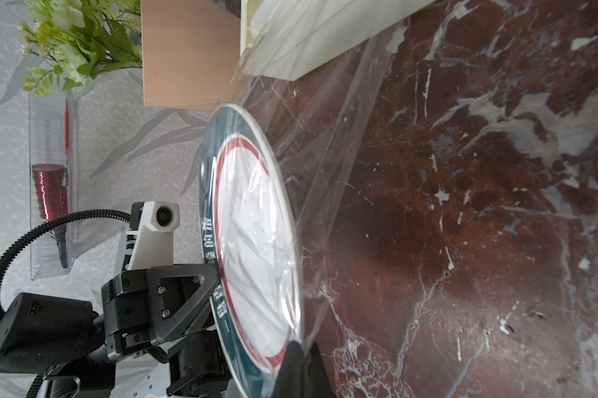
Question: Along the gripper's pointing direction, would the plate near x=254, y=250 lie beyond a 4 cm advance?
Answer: Yes.

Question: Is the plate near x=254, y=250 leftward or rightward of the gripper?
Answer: Left.

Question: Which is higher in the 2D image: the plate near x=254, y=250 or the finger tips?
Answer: The plate near x=254, y=250.

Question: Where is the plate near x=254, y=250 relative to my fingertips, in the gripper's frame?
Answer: Left 3.3 cm, down 2.0 cm, forward 8.5 cm.

